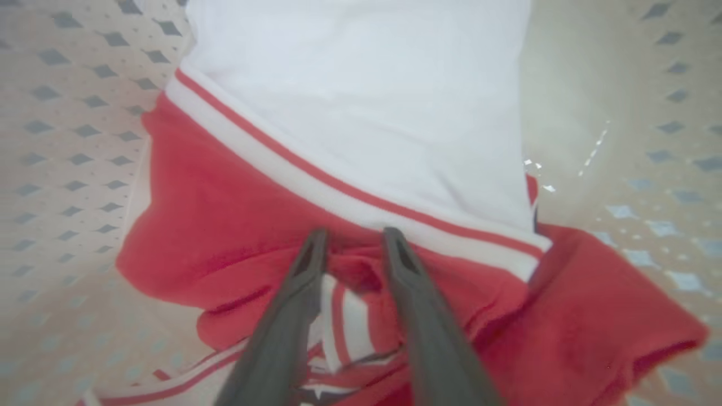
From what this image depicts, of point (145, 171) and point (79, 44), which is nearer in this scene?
point (79, 44)

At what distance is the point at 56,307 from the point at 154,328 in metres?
0.047

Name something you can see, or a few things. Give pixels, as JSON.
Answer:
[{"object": "white panel", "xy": [367, 101]}, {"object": "red clothing", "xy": [214, 225]}]

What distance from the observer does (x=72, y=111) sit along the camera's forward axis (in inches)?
3.52

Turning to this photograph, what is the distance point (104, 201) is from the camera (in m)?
0.121

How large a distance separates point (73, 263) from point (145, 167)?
54 mm

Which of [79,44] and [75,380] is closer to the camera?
[79,44]

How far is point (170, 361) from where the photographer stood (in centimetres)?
14.8

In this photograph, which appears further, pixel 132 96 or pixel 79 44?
pixel 132 96

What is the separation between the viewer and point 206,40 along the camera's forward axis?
0.351ft

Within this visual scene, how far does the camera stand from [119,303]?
5.67 inches

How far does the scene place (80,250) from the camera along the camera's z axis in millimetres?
123

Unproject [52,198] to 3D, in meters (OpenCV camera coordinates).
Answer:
(-0.117, 0.002, 0.100)

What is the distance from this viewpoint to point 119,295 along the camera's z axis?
0.474ft

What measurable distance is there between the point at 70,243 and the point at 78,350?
5.4cm

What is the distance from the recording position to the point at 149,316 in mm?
152

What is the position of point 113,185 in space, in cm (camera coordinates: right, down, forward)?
(-11.0, -0.4, 12.1)

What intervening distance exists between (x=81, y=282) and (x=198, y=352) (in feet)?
0.227
